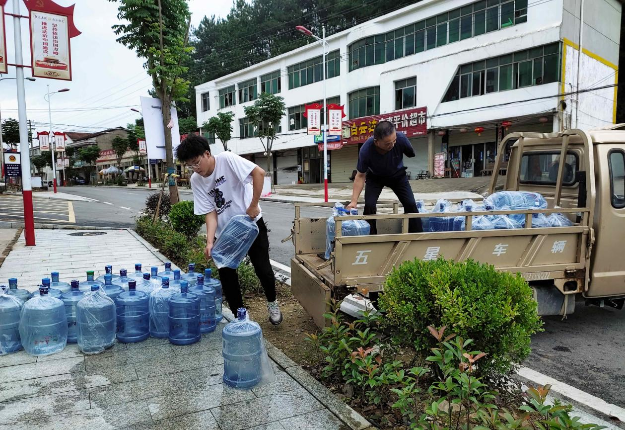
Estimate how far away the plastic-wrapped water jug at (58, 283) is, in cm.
367.2
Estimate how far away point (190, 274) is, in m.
4.14
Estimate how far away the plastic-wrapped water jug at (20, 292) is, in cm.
346.3
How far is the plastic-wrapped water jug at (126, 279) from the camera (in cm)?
382.6
